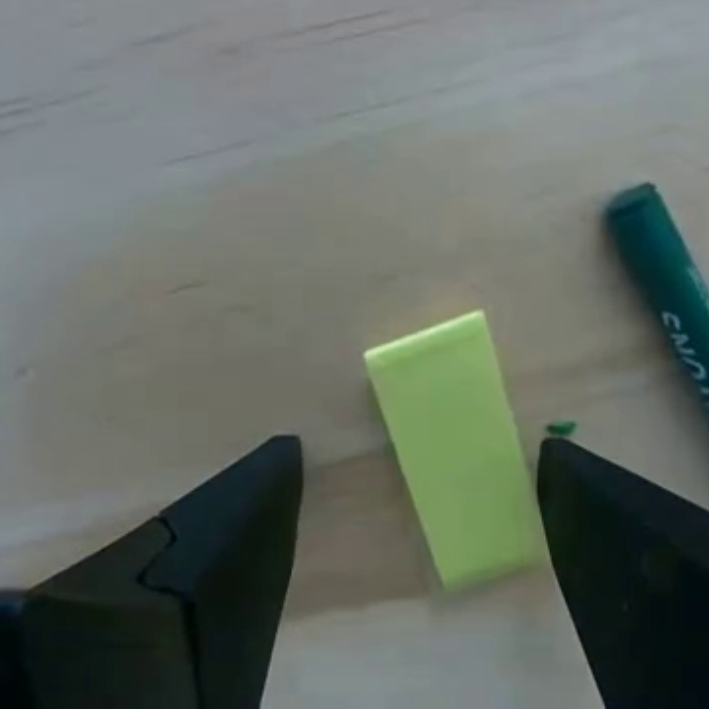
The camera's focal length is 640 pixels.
The yellow-green eraser near (459, 451) less wide than 0.9 cm? (Y/N)
Answer: N
Looking at this photo, what's the depth of the counter near (34, 237)?
Answer: 9.1 cm
The counter near (34, 237) from the yellow-green eraser near (459, 451), distance?
Answer: 7.1 cm
